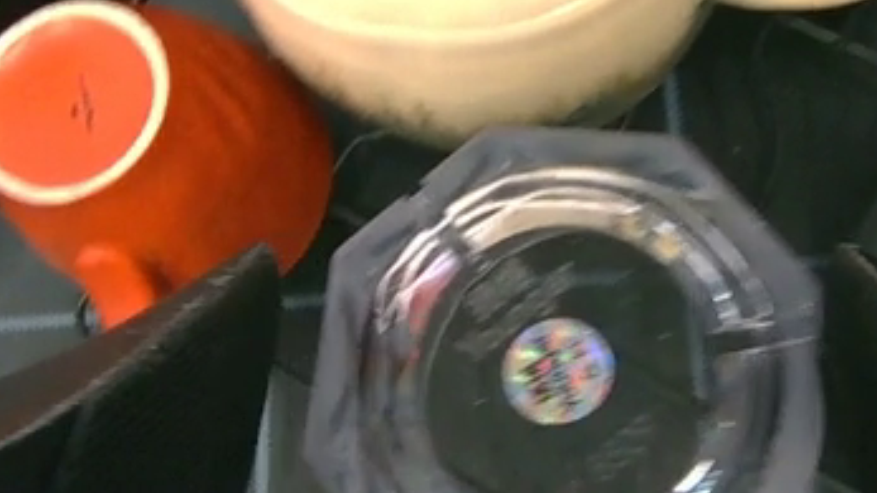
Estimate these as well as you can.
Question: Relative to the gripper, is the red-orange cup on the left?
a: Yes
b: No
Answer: a

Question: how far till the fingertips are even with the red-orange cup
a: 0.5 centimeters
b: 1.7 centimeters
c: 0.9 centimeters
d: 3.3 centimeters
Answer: d

